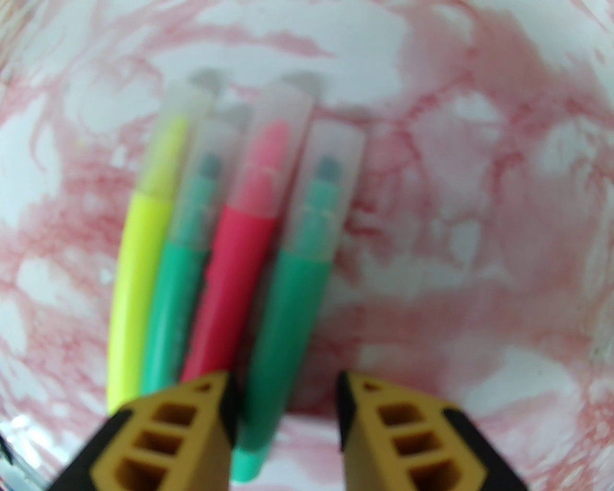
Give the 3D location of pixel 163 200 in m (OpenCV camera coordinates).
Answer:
(-0.036, -0.009, 0.089)

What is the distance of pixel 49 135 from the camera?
10.9 cm

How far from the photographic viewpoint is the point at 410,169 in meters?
0.087

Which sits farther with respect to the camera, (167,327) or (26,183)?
(26,183)

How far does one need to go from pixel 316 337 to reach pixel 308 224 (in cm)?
3.6

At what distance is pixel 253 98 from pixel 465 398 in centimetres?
12.5

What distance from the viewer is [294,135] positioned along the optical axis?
9.0cm

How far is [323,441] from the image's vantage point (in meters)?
0.098

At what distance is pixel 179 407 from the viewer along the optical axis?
0.219 ft

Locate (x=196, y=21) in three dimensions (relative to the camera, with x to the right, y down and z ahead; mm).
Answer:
(-33, -77, 94)

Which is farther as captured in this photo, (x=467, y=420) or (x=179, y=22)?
(x=179, y=22)

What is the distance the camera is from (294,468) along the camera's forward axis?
0.102 metres

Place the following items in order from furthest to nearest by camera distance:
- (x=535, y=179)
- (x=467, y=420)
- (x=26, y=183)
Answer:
(x=26, y=183) > (x=535, y=179) > (x=467, y=420)

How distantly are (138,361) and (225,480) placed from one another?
5.2 centimetres

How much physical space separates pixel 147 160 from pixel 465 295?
10.9 centimetres

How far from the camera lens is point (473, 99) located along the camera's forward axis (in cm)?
8.1

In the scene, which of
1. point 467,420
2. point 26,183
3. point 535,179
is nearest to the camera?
point 467,420

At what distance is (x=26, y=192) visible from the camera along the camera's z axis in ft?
0.375

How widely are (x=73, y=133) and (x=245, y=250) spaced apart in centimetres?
9.3

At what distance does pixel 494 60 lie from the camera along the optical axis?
0.254ft

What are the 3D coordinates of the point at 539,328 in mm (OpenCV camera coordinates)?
(91, 34, 82)

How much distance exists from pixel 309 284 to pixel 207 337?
0.108 ft

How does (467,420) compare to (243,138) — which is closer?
(467,420)
